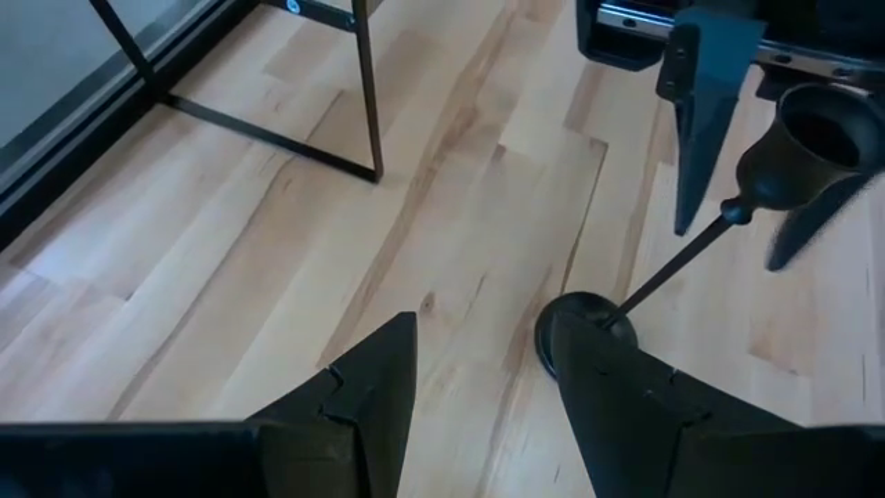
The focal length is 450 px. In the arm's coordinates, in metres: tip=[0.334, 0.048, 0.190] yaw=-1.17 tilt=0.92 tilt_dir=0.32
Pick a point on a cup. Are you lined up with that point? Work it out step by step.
Cup: at (815, 136)
Going straight down, the gripper lands at: (433, 452)
Offset right in the image ≈ 0.097 m
Offset up in the image ≈ 0.055 m
Image right, in the arm's axes = (cos(yaw), sin(yaw)) = (cos(-1.17), sin(-1.17)) = (0.390, -0.921)
Image up, in the arm's axes = (-sin(yaw), cos(yaw)) = (0.921, 0.390)
Move = offset right × image right + offset up × image up = 0.097 × (0.390, -0.921) + 0.055 × (0.921, 0.390) = (0.088, -0.068) m
New position = tip + move = (0.334, 0.048) + (0.088, -0.068) = (0.422, -0.020) m
Length of the move = √(0.088² + (-0.068)²) = 0.111 m
Lined up (within 0.02 m)? 0.111 ≥ 0.02, so no
